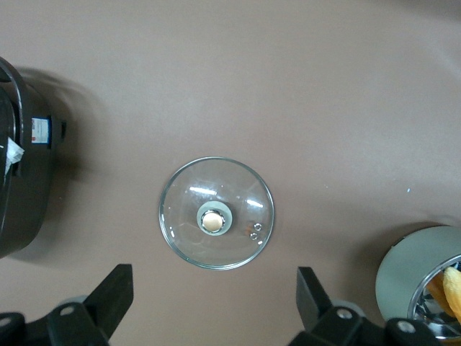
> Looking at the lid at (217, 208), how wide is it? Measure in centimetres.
24.1cm.
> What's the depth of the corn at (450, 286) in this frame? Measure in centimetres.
48.2cm.
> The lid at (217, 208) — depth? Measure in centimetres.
53.9cm.
